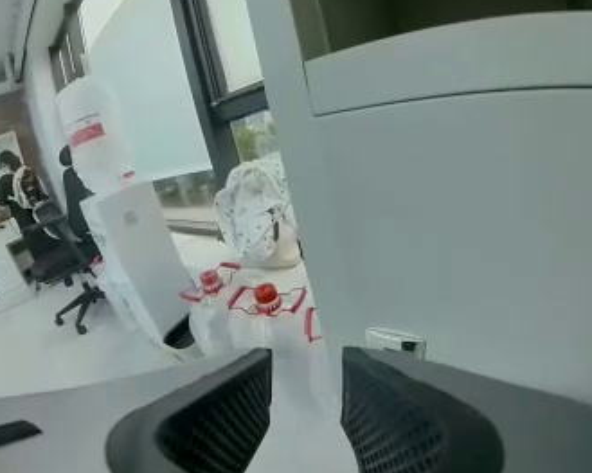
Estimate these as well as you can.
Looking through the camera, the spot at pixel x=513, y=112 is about 8 centimeters away.
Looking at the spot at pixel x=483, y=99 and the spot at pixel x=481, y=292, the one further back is the spot at pixel x=481, y=292.
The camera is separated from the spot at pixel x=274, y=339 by 71 centimeters.
